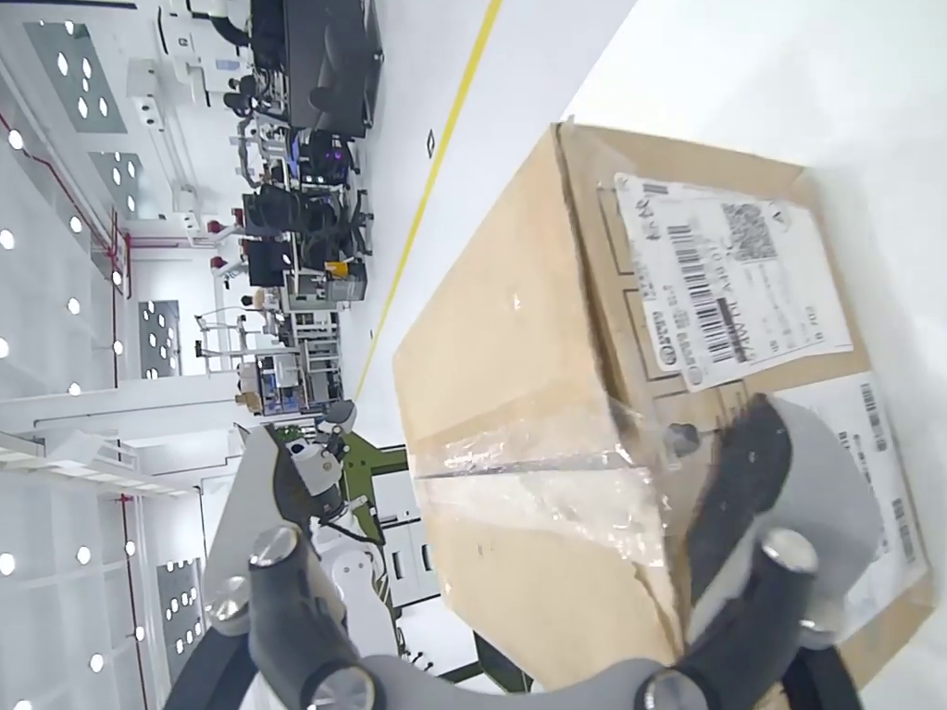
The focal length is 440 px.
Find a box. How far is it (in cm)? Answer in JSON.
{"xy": [544, 382], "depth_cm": 18.3}
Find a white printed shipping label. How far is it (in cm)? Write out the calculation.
Location: (733, 274)
Endpoints: (710, 188), (759, 370)
Span in the image = √((759 - 710)² + (370 - 188)²) = 188 px
Real span ≈ 7.7 cm
Depth = focal length × real span / span in the image = 440 × 7.7 / 188 = 18.0 cm
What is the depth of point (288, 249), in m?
3.825
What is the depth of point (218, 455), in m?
6.478
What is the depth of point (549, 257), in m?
0.166
